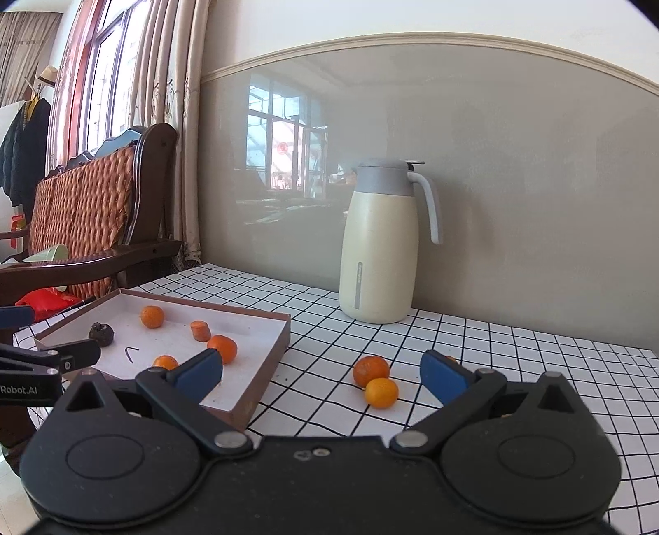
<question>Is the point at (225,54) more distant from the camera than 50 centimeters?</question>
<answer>yes</answer>
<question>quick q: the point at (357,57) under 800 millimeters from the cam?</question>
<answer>yes</answer>
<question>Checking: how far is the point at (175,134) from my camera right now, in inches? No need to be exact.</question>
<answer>around 29 inches</answer>
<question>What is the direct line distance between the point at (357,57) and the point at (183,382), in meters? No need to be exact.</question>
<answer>around 0.68 meters</answer>
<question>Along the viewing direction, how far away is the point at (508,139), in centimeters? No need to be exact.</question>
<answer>around 45 centimeters</answer>
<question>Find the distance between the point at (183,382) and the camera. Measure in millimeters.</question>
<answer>around 92 millimeters</answer>
